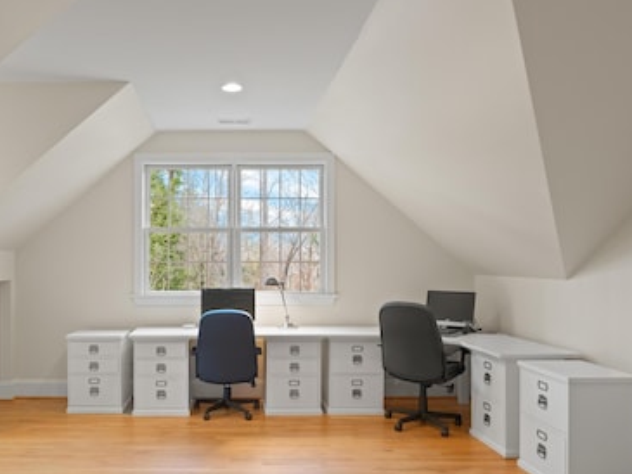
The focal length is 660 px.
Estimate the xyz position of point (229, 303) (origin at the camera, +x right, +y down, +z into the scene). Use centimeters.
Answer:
(-78, 59, 584)

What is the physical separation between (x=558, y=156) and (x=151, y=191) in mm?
3920

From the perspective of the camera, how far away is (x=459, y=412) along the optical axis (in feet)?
18.9

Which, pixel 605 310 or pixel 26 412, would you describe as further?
pixel 26 412

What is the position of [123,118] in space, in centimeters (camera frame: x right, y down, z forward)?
(-149, -92, 507)

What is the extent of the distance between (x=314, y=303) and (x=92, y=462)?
2771 mm

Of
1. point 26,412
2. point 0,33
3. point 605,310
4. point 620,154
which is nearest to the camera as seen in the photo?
point 0,33

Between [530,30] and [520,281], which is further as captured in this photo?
[520,281]

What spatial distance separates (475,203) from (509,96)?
60.1 inches

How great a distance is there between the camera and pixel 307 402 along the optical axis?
5567 millimetres

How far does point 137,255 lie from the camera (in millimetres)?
6103

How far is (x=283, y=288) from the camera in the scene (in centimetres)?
617

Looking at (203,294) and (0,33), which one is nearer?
(0,33)

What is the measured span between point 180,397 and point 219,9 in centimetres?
328

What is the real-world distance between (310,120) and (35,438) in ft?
11.2

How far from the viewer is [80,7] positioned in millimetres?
3200

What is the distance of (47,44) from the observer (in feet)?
11.9

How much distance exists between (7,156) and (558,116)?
3333mm

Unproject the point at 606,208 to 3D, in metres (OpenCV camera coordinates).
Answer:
(1.58, -0.15, 3.90)

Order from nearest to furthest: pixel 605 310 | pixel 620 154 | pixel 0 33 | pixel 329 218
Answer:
1. pixel 0 33
2. pixel 620 154
3. pixel 605 310
4. pixel 329 218

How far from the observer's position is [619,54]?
3022mm

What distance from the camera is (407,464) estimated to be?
164 inches

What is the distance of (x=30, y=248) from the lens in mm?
5954
